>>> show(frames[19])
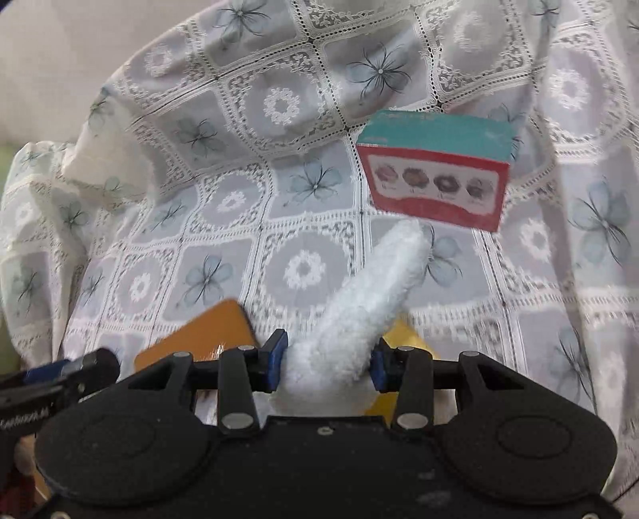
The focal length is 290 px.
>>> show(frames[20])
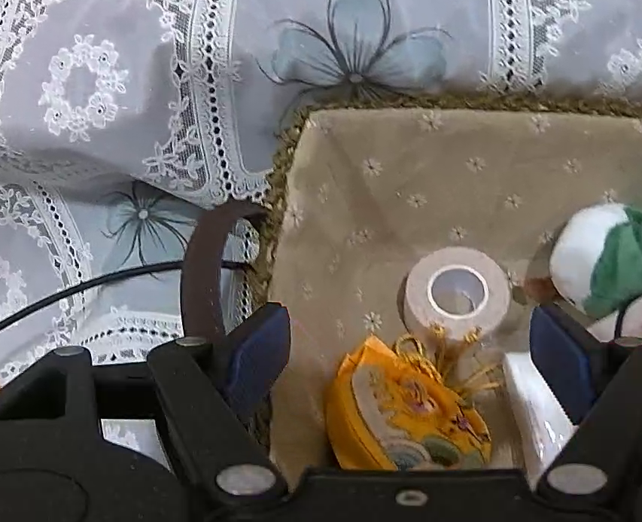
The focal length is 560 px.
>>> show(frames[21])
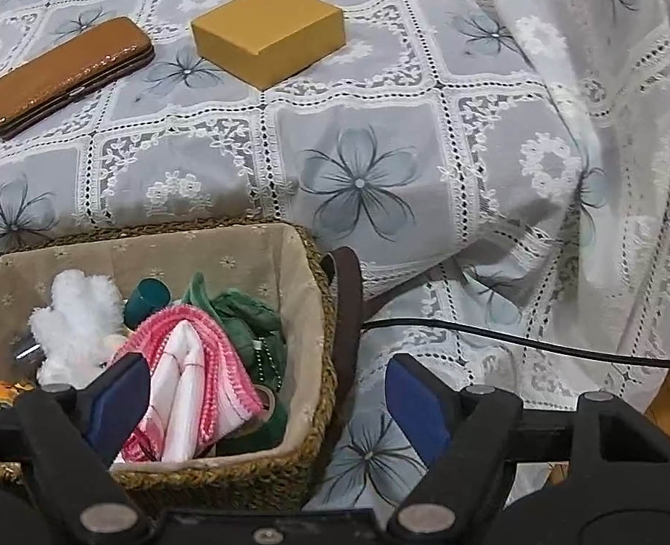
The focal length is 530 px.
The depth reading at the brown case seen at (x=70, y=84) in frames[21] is 369 millimetres.
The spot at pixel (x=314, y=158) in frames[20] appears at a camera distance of 216 millimetres.
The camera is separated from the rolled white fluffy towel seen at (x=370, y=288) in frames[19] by 102 millimetres.
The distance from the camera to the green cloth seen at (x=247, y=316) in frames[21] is 327 millimetres.
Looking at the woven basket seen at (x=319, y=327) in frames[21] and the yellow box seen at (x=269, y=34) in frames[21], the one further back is the yellow box.
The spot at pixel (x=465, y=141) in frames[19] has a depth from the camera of 215 millimetres.
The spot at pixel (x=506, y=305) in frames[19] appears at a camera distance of 216 millimetres.
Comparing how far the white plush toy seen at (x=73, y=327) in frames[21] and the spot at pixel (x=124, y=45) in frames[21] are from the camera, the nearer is the white plush toy seen at (x=73, y=327) in frames[21].
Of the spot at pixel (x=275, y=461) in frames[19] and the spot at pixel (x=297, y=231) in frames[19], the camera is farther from the spot at pixel (x=297, y=231) in frames[19].
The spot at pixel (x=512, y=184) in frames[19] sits 273 millimetres from the camera.
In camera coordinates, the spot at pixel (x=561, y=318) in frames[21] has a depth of 389 millimetres.
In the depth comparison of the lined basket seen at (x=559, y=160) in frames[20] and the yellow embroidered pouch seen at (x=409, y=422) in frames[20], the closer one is the yellow embroidered pouch.
